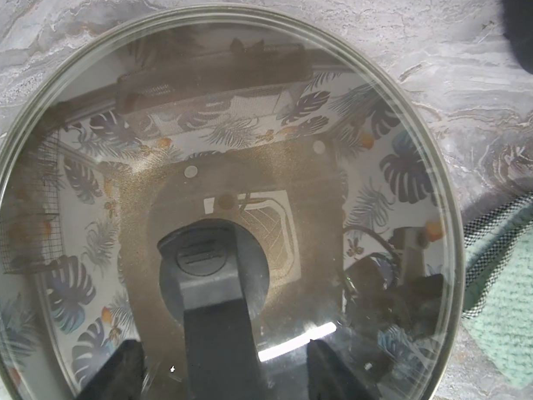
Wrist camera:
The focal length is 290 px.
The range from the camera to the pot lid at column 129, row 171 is 26.7 centimeters.
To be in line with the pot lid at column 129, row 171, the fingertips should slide 8.7 centimeters left.
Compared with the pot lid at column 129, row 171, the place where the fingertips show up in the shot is lower.
